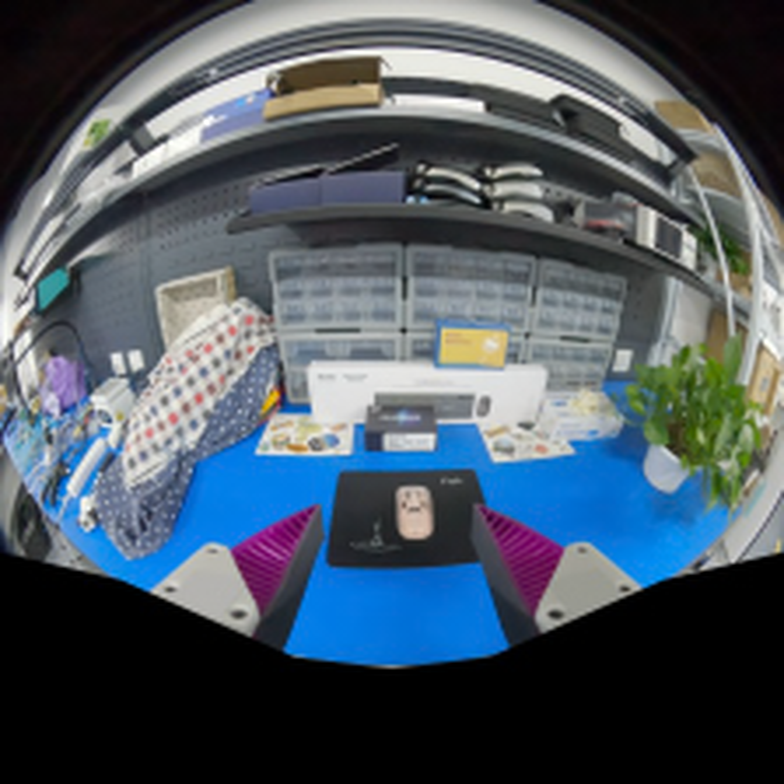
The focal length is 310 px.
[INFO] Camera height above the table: 41.7 centimetres
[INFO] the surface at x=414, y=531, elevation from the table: 1.5 centimetres
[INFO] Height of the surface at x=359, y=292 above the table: 29.1 centimetres
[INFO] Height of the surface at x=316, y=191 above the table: 50.6 centimetres
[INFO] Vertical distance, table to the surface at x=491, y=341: 20.8 centimetres
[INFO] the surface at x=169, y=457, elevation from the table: 5.1 centimetres
